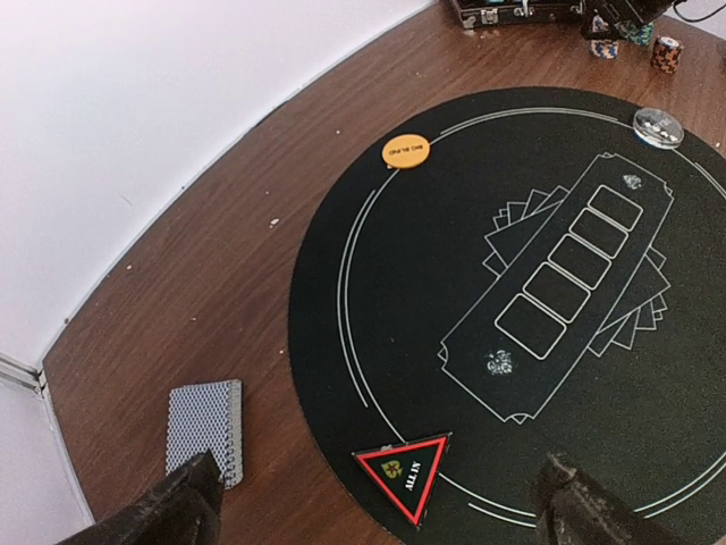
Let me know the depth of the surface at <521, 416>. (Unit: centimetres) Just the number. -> 23.2
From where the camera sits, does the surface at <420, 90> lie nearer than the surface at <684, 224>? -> no
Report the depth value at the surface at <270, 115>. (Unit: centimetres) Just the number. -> 49.0
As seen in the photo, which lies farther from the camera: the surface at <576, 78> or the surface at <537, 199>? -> surface at <576, 78>
